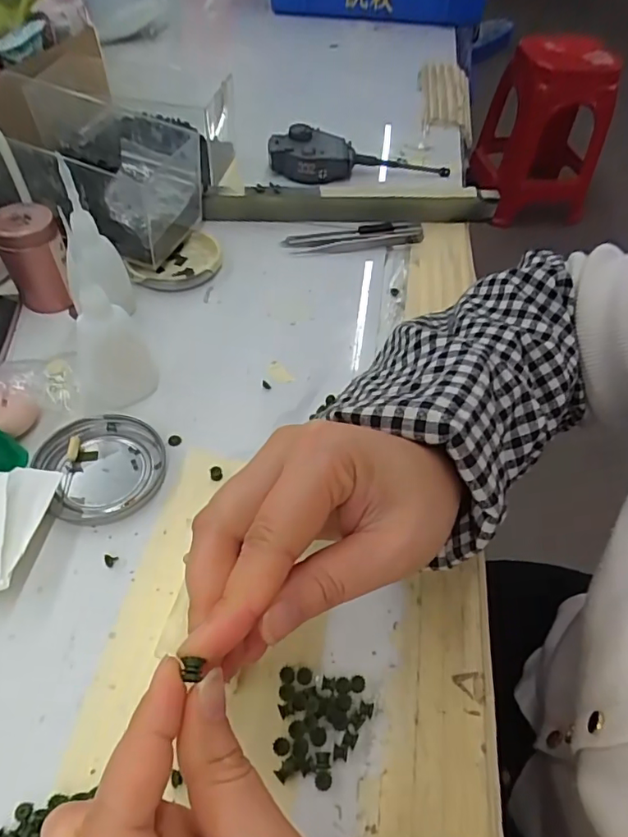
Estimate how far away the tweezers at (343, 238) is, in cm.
48.3
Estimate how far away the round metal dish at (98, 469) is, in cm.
32.5
